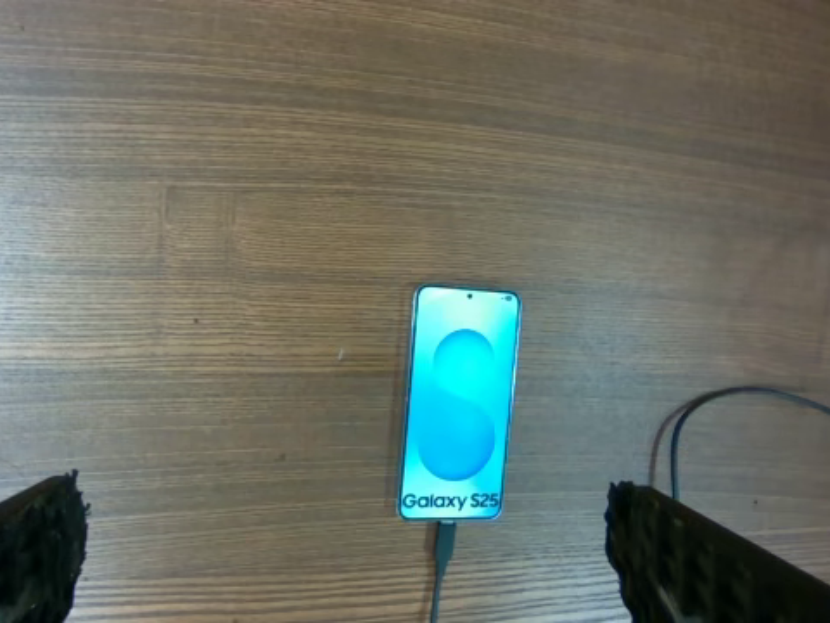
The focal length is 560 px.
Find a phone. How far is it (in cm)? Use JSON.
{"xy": [466, 327], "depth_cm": 34.7}
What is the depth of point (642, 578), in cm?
9.0
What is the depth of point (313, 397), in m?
0.335
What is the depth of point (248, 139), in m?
0.319
